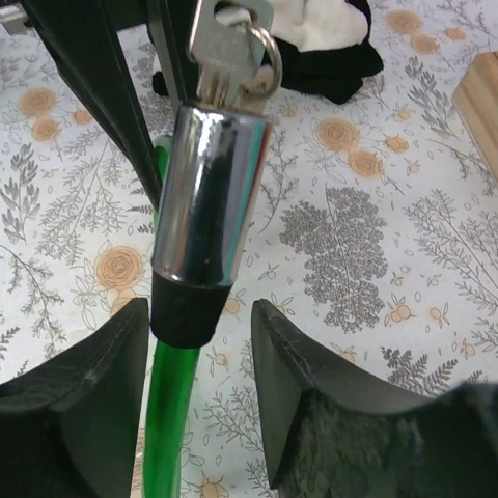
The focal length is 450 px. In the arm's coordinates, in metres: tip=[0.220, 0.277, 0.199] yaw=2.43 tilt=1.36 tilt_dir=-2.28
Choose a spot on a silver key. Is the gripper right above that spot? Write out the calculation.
Silver key: pixel (226, 51)
Going straight down, the gripper lands at: (199, 309)
Offset right in the picture ≈ 0.010 m
Offset up in the picture ≈ 0.028 m
Picture right, in the arm's axes = (cos(yaw), sin(yaw)) = (cos(2.43), sin(2.43)) = (-0.757, 0.653)
Picture up, in the arm's axes = (-sin(yaw), cos(yaw)) = (-0.653, -0.757)
Move = offset right × picture right + offset up × picture up = 0.010 × (-0.757, 0.653) + 0.028 × (-0.653, -0.757) = (-0.026, -0.015) m
New position = tip + move = (0.220, 0.277) + (-0.026, -0.015) = (0.194, 0.262) m
Distance to move = √((-0.026)² + (-0.015)²) = 0.030 m
Lined up (within 0.02 m)? 0.030 ≥ 0.02, so no
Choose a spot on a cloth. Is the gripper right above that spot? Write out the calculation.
Cloth: pixel (429, 303)
Going straight down, the gripper lands at: (199, 309)
Offset right in the picture ≈ 0.166 m
Offset up in the picture ≈ 0.073 m
Picture right, in the arm's axes = (cos(yaw), sin(yaw)) = (cos(2.43), sin(2.43)) = (-0.757, 0.653)
Picture up, in the arm's axes = (-sin(yaw), cos(yaw)) = (-0.653, -0.757)
Move = offset right × picture right + offset up × picture up = 0.166 × (-0.757, 0.653) + 0.073 × (-0.653, -0.757) = (-0.173, 0.053) m
New position = tip + move = (0.220, 0.277) + (-0.173, 0.053) = (0.047, 0.330) m
Distance to move = √((-0.173)² + 0.053²) = 0.181 m
Lined up (within 0.02 m)? 0.181 ≥ 0.02, so no
